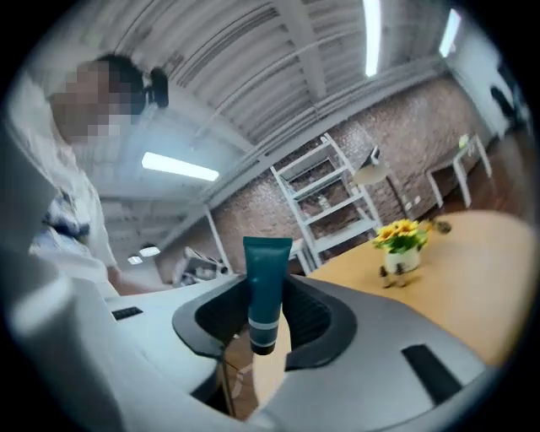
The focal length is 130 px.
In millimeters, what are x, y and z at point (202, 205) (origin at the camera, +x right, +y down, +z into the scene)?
(-1829, -154, 3391)

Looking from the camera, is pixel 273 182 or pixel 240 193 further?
pixel 240 193

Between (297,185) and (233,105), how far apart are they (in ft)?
5.80

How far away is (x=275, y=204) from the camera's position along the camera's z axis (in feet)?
8.63

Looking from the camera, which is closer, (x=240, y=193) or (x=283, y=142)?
(x=283, y=142)

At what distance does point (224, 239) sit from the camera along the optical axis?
3.21 meters

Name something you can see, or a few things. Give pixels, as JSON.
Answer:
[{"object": "teal tube", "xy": [266, 278]}]

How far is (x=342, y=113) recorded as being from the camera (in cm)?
198.0

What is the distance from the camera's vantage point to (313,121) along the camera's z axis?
202.9 cm

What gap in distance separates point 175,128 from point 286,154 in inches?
81.09

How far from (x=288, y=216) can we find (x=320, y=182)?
1.03 meters

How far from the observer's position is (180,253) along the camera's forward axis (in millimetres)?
4076

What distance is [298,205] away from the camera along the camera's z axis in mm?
2368

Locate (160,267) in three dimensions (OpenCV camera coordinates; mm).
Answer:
(-3950, 2120, 3661)

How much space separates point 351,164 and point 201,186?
3.56 meters

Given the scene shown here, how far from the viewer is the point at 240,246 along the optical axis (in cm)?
299.3

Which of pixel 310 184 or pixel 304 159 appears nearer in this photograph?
pixel 304 159

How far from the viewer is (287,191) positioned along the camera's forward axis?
1.85 m
